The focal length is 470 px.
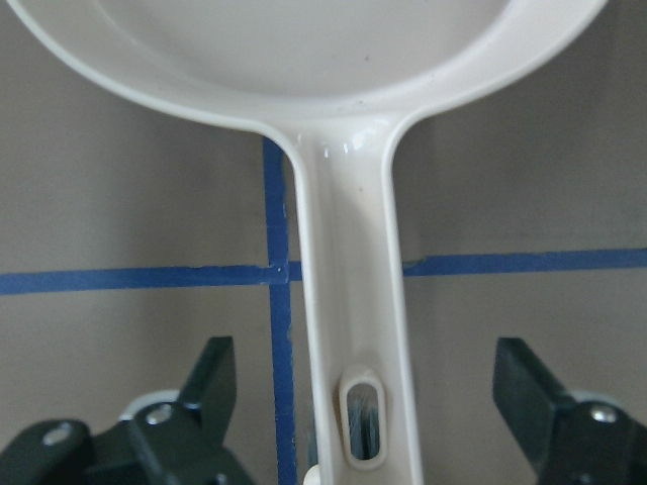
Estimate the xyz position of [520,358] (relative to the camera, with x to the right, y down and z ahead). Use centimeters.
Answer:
(5.2, 3.2, 12.7)

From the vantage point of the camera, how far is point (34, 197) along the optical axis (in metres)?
0.205

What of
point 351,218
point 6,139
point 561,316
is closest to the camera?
point 351,218

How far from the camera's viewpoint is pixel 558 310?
229 mm

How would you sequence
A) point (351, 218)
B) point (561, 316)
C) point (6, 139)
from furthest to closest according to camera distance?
point (561, 316), point (6, 139), point (351, 218)

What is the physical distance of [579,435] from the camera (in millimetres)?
97

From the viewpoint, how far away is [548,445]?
108mm

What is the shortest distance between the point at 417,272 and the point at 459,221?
0.101 feet

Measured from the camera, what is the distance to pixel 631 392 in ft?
0.778

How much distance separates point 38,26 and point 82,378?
0.501 ft

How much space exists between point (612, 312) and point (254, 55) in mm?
209

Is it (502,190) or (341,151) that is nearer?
(341,151)

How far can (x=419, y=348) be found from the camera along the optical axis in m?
0.227

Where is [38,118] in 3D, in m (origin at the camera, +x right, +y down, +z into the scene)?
(-0.124, -0.053, 0.200)

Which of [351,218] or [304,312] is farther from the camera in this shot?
[304,312]

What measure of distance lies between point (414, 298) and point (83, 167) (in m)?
0.161

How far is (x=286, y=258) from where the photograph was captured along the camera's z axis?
0.216 meters

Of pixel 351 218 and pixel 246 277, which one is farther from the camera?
pixel 246 277

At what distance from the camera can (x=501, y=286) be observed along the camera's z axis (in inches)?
8.87

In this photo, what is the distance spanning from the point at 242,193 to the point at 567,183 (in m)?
0.152

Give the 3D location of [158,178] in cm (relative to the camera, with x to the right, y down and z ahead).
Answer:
(-7.5, -2.8, 20.7)

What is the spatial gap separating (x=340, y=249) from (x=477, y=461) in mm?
154

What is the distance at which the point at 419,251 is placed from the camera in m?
0.220
